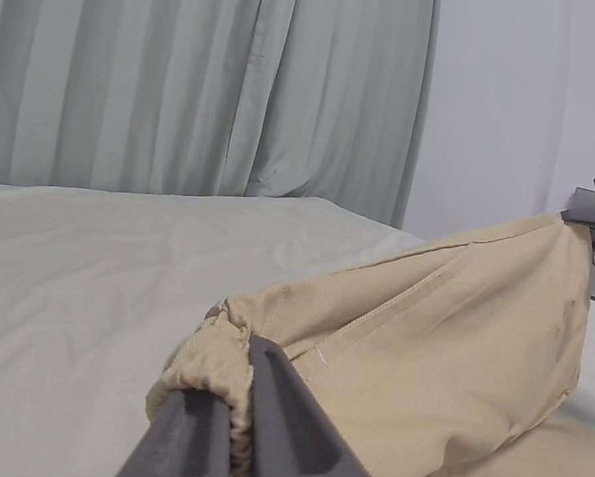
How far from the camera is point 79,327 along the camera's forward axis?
0.38 meters

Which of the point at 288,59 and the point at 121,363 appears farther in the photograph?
the point at 288,59

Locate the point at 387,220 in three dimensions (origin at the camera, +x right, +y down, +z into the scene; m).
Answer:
(0.576, -0.106, 2.219)

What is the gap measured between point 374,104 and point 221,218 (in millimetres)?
1179

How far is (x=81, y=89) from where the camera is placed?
83.2cm

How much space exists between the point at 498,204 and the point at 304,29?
1544mm

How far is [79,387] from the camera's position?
299mm

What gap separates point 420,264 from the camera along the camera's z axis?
15.6cm

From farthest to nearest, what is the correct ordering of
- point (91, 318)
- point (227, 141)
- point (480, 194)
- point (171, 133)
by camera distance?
point (480, 194), point (227, 141), point (171, 133), point (91, 318)

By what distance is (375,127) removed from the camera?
1.82 m

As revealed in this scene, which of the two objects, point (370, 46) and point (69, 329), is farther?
point (370, 46)

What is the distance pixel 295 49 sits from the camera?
4.268 feet

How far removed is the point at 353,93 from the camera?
1.61 meters

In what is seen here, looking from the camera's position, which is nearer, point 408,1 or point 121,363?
point 121,363

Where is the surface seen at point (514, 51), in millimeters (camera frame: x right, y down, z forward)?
(1380, -1049, 1771)

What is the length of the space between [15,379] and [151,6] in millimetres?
1079

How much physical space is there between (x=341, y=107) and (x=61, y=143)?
1239mm

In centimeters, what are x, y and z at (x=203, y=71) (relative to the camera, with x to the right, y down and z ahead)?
(-32.0, -58.1, 108.4)

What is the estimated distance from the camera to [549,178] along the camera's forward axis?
191.2 centimetres

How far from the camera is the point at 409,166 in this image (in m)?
2.19

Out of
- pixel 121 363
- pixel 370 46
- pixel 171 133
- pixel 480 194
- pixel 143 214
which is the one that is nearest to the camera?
pixel 121 363

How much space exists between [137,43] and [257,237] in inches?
27.86

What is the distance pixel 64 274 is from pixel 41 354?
19.5 centimetres
